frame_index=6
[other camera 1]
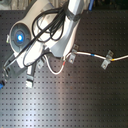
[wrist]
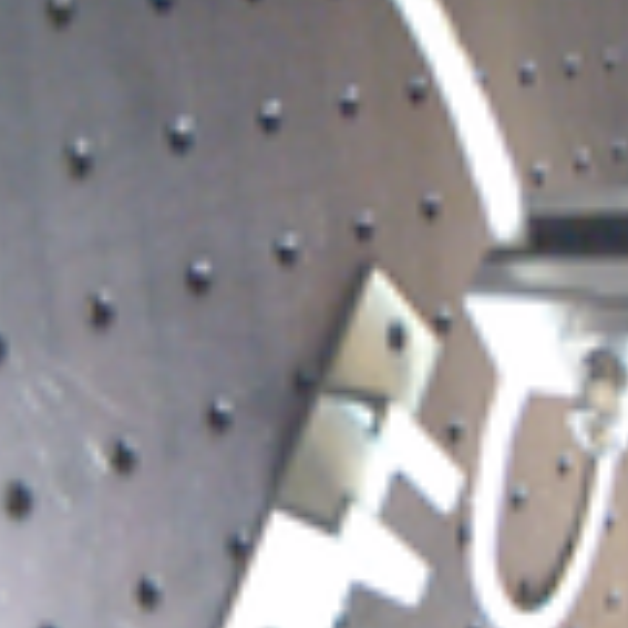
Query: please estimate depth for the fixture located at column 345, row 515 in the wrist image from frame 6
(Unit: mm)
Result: ~172mm.
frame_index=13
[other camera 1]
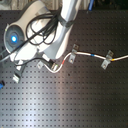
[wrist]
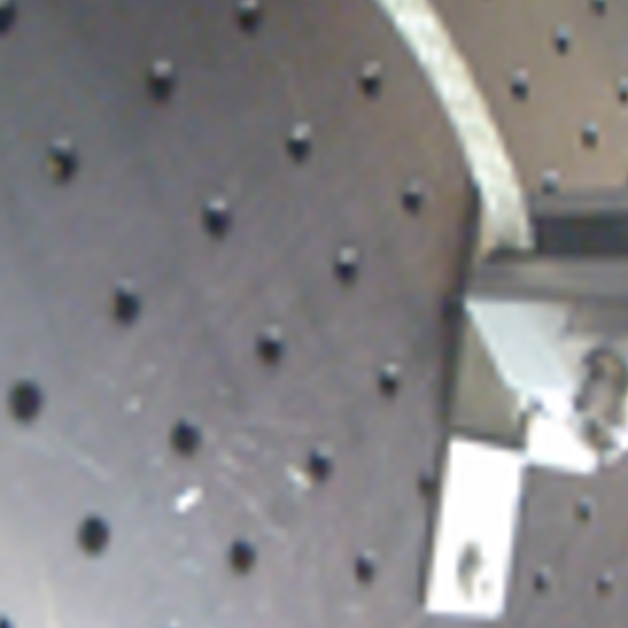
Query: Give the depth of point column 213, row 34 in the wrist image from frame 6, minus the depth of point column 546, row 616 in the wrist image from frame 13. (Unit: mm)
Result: -49mm.
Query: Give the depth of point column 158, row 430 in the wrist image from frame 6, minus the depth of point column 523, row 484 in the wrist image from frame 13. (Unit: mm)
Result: -47mm.
